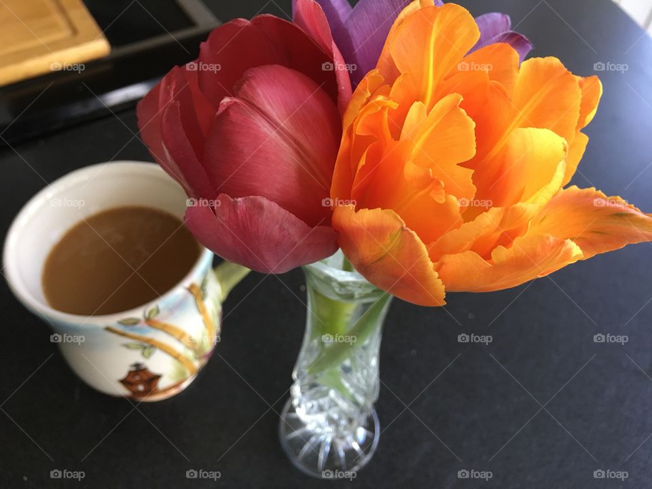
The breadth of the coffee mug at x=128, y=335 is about 7.9cm.
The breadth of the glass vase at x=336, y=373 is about 4.1cm.
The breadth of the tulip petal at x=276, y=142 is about 4.7cm.
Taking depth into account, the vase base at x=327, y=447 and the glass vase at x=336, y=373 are 5.0cm apart.
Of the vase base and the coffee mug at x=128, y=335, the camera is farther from the vase base.
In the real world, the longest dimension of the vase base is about 4.7cm.
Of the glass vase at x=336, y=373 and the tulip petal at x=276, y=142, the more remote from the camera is the glass vase.
